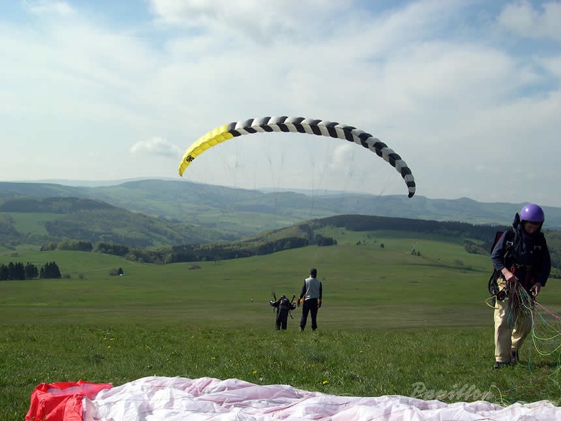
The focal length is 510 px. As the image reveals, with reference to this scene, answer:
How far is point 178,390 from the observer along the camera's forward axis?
18.0 feet

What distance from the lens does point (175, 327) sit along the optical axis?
55.8 feet

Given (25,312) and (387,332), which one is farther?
(25,312)

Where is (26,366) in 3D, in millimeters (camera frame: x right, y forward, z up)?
(-4292, 8656, -2640)

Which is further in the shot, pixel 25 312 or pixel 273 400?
pixel 25 312

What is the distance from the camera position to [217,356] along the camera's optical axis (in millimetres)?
9703

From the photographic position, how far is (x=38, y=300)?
228 ft

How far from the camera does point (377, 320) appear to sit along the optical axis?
27.4 meters

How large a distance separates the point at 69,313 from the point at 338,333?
1082 inches

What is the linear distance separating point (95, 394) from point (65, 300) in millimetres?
71789

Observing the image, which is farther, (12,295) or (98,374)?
(12,295)

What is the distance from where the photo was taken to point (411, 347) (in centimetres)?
1048

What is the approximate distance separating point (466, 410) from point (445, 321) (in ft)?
73.7

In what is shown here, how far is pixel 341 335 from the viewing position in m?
13.2

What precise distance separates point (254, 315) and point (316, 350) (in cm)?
2408

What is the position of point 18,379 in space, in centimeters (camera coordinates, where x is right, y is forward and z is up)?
(-389, 759, -250)

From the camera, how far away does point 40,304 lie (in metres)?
62.1

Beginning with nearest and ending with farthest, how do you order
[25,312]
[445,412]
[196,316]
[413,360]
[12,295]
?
1. [445,412]
2. [413,360]
3. [196,316]
4. [25,312]
5. [12,295]

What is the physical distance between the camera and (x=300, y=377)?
7602mm

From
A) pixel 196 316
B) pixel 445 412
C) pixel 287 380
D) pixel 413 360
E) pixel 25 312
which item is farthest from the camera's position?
pixel 25 312

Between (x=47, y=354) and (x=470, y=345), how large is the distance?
8.70 meters

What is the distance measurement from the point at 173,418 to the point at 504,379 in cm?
482

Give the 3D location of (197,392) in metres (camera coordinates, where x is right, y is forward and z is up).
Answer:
(-0.91, 5.62, -1.99)
